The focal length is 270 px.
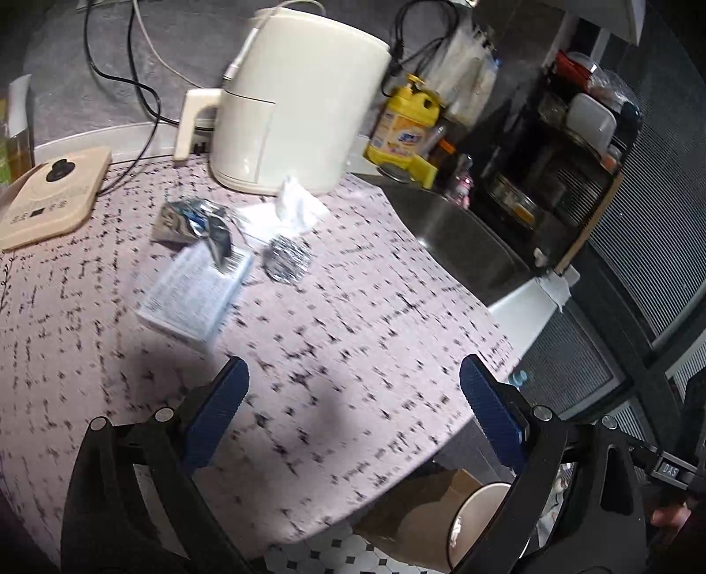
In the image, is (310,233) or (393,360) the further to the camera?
(310,233)

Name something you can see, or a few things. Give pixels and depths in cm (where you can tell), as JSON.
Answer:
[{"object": "white tissue", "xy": [298, 205], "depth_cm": 32.0}, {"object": "patterned countertop", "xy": [353, 318], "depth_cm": 26.0}, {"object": "beige scale", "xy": [53, 194]}, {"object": "flat printed carton", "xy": [194, 296], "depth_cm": 18.3}, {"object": "cream air fryer", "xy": [291, 106], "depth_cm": 26.0}, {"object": "dish rack", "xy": [556, 168], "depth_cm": 62.0}]

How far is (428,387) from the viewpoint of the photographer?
0.762 feet

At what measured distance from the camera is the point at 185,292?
181mm

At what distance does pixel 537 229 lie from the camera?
0.545 metres

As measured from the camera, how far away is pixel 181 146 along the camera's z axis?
0.300 meters

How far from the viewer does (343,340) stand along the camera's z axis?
23.8cm

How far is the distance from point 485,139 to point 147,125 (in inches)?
32.30

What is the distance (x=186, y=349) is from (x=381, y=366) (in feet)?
0.538

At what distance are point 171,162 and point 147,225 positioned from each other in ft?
0.591

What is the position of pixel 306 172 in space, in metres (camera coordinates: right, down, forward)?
(-0.061, -0.147, 0.339)

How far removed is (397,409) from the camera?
0.677 feet

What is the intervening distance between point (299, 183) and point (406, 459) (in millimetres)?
341

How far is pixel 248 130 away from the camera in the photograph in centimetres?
27.0

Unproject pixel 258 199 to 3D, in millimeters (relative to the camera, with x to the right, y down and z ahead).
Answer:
(-127, -113, 340)

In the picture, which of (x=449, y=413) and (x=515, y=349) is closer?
(x=449, y=413)

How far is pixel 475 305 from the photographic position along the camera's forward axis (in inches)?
13.53

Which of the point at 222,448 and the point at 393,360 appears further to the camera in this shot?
the point at 393,360
